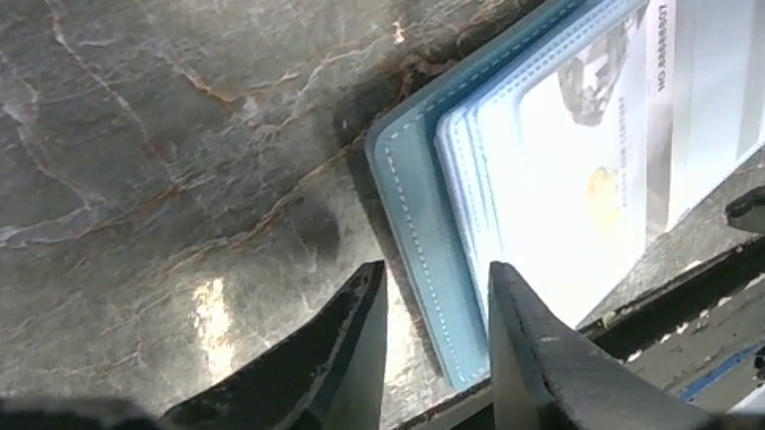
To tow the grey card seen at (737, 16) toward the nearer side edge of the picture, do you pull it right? yes
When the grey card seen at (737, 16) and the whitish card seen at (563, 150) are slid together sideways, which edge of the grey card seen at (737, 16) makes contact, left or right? left
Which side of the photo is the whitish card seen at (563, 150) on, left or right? right
